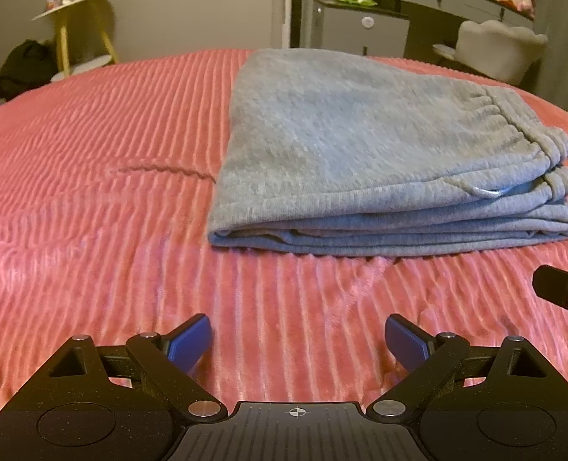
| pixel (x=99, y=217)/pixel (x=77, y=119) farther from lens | pixel (x=77, y=119) |
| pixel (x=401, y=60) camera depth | 54.1 centimeters |
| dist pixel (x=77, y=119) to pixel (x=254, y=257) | 36.9 centimeters |
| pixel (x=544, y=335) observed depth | 16.5 centimeters |
